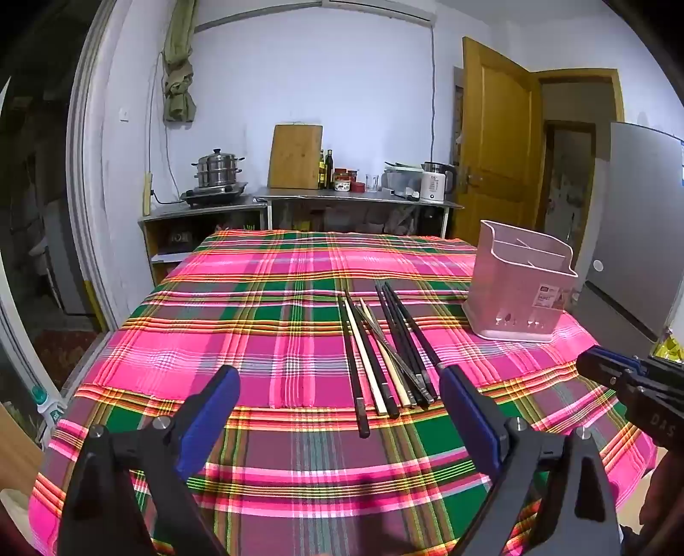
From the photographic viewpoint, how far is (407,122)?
150.5cm

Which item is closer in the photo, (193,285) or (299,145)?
(193,285)

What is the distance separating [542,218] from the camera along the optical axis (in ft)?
8.355

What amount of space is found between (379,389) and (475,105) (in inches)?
70.26

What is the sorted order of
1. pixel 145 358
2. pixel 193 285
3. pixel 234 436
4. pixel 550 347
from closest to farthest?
1. pixel 234 436
2. pixel 145 358
3. pixel 550 347
4. pixel 193 285

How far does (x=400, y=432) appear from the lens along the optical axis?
0.194 meters

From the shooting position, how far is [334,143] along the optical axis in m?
1.524

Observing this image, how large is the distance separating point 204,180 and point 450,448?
153.1 cm

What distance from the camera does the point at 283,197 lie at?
1.230 metres

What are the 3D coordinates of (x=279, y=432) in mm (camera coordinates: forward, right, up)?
(189, -47, -112)

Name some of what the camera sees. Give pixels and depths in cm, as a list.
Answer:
- kettle [436,181]: 129.6 cm
- plaid tablecloth [240,325]: 31.1 cm
- wooden door [496,141]: 129.3 cm
- steamer pot [218,171]: 121.4 cm
- pink utensil basket [520,288]: 27.3 cm
- steel counter [342,199]: 127.4 cm

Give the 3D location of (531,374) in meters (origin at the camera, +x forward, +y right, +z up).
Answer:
(0.241, 0.230, -0.096)

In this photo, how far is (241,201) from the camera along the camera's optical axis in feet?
4.026

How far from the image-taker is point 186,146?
134.2 centimetres

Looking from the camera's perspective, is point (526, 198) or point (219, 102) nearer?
point (219, 102)

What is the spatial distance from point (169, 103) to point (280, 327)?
1752 millimetres

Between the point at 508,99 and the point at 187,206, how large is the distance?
216.4 cm

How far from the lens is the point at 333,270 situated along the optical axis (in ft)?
1.514
